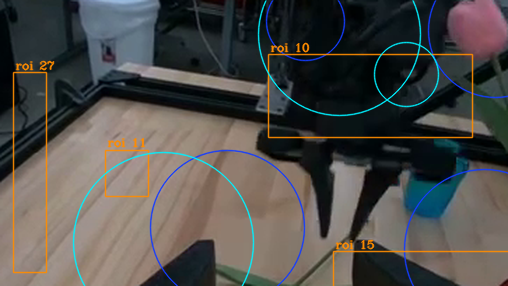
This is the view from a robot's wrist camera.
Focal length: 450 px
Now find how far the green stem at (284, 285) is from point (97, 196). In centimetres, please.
26.4 centimeters.

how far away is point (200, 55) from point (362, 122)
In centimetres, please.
323.7 centimeters.

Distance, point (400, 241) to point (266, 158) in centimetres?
23.5 centimeters.

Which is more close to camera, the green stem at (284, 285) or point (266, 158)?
The green stem at (284, 285).

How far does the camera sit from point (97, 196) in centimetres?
56.3 centimeters.

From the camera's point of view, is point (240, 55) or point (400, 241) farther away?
Point (240, 55).

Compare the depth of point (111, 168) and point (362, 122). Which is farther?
Point (111, 168).

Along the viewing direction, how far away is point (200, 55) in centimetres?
352.7 centimeters.

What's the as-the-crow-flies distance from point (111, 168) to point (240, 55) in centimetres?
300.2 centimeters.

